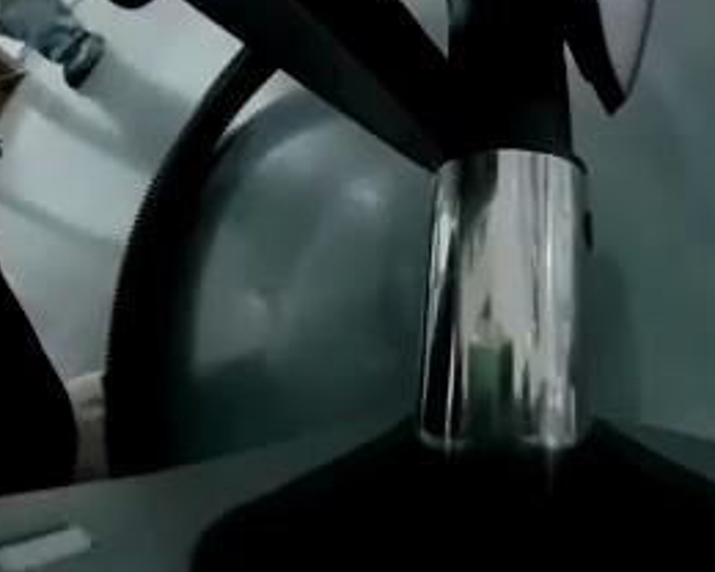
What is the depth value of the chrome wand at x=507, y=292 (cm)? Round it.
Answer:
The camera is separated from the chrome wand at x=507, y=292 by 8 centimetres.
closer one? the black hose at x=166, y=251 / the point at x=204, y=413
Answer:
Looking at the black hose at x=166, y=251 and the point at x=204, y=413, the camera sits closer to the point at x=204, y=413.
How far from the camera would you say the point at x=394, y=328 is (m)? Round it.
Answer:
Seen from the camera, the point at x=394, y=328 lies at a depth of 0.22 metres.
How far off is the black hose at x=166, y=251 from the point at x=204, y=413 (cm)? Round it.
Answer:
The Euclidean distance from the point at x=204, y=413 to the black hose at x=166, y=251 measures 13 centimetres.
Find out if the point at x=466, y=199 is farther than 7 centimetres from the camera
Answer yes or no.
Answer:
Yes.
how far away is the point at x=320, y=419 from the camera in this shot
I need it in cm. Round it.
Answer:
The range from the camera to the point at x=320, y=419 is 23 centimetres.
